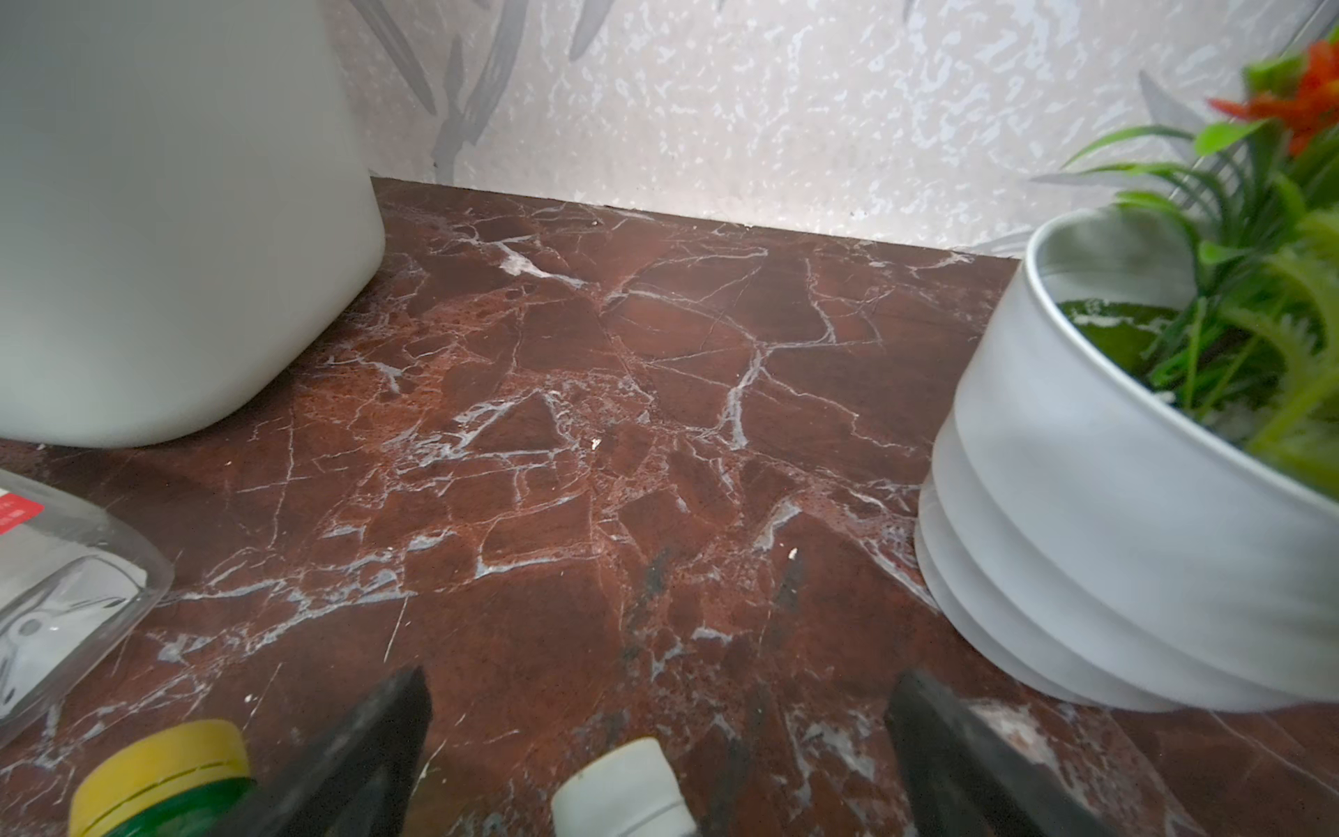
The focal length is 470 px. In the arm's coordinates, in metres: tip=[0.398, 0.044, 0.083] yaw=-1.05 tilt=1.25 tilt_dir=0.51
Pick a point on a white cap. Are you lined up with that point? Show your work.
White cap: pixel (621, 800)
Where the gripper would land, going straight down: (641, 737)
Gap right in the picture ≈ -0.005 m
Gap up in the picture ≈ -0.012 m
Picture right, in the arm's axes = (cos(yaw), sin(yaw)) = (cos(-1.05), sin(-1.05)) = (0.498, -0.867)
Picture up, in the arm's axes = (-sin(yaw), cos(yaw)) = (0.867, 0.498)
Move = gap right × picture right + gap up × picture up = -0.005 × (0.498, -0.867) + (-0.012) × (0.867, 0.498) = (-0.013, -0.002) m
New position = tip + move = (0.398, 0.044) + (-0.013, -0.002) = (0.385, 0.042) m
Length of the move = √((-0.013)² + (-0.002)²) = 0.013 m
Lined up (within 0.02 m)? 0.013 < 0.02, so yes
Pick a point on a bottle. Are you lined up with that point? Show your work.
Bottle: pixel (164, 789)
Where the gripper would land, going straight down: (641, 737)
Gap right in the picture ≈ -0.109 m
Gap up in the picture ≈ -0.010 m
Picture right, in the arm's axes = (cos(yaw), sin(yaw)) = (cos(-1.05), sin(-1.05)) = (0.498, -0.867)
Picture up, in the arm's axes = (-sin(yaw), cos(yaw)) = (0.867, 0.498)
Move = gap right × picture right + gap up × picture up = -0.109 × (0.498, -0.867) + (-0.010) × (0.867, 0.498) = (-0.063, 0.090) m
New position = tip + move = (0.398, 0.044) + (-0.063, 0.090) = (0.335, 0.134) m
Length of the move = √((-0.063)² + 0.090²) = 0.110 m
Lined up (within 0.02 m)? 0.110 ≥ 0.02, so no
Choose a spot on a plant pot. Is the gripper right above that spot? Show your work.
Plant pot: pixel (1132, 562)
Where the gripper would land, going straight down: (641, 737)
Gap right in the picture ≈ 0.109 m
Gap up in the picture ≈ 0.023 m
Picture right, in the arm's axes = (cos(yaw), sin(yaw)) = (cos(-1.05), sin(-1.05)) = (0.498, -0.867)
Picture up, in the arm's axes = (-sin(yaw), cos(yaw)) = (0.867, 0.498)
Move = gap right × picture right + gap up × picture up = 0.109 × (0.498, -0.867) + 0.023 × (0.867, 0.498) = (0.074, -0.083) m
New position = tip + move = (0.398, 0.044) + (0.074, -0.083) = (0.472, -0.039) m
Length of the move = √(0.074² + (-0.083)²) = 0.111 m
Lined up (within 0.02 m)? 0.111 ≥ 0.02, so no
